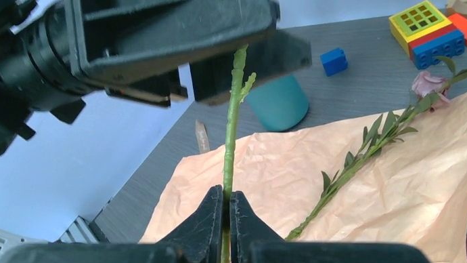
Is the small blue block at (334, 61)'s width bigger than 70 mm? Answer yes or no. no
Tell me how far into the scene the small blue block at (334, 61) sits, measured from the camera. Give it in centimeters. 55.8 cm
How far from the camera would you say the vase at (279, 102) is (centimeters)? 50.6 cm
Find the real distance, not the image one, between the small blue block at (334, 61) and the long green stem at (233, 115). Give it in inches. 19.5 in
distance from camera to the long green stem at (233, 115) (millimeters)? 138 mm
